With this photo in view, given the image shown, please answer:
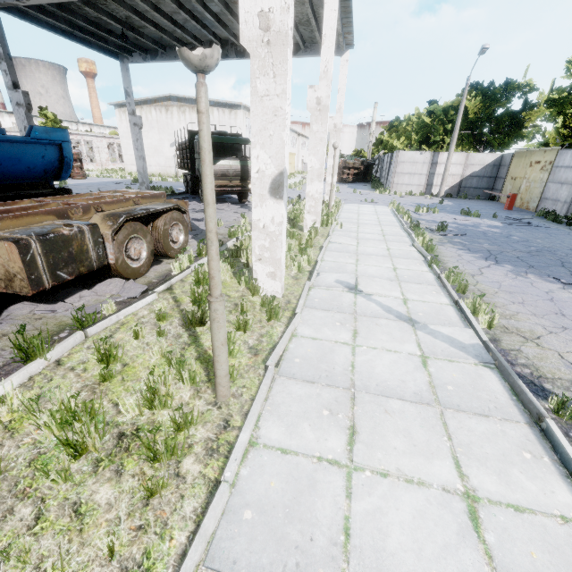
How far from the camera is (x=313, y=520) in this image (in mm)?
2262

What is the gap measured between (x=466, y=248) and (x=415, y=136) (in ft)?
72.7

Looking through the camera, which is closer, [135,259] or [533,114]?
[135,259]

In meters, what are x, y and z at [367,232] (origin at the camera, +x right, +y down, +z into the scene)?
(3.34, -2.17, 11.68)

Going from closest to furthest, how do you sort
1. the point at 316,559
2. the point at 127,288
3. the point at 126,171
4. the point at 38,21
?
the point at 316,559 → the point at 127,288 → the point at 38,21 → the point at 126,171

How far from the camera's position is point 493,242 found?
429 inches

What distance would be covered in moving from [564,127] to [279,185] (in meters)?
30.2

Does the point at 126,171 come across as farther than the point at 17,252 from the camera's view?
Yes

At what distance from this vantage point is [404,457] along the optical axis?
2.76 metres

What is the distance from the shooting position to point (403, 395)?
11.6 ft

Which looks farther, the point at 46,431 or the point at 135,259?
the point at 135,259

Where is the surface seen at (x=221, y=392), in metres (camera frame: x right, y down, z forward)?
(-0.74, 1.23, 3.29)

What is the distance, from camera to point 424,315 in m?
5.43

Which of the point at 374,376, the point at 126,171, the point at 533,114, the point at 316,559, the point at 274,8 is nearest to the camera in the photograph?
the point at 316,559

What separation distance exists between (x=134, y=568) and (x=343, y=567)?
144cm

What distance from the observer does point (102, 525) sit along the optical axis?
2186 mm

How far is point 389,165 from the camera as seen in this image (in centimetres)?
3141

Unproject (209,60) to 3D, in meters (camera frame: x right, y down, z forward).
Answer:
(-0.54, -1.61, 2.04)

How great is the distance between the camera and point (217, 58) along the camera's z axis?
2.08 meters

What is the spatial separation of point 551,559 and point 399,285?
509 cm

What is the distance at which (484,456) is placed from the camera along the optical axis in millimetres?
2818

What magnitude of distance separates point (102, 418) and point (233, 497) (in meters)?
1.70

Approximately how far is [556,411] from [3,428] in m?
6.01
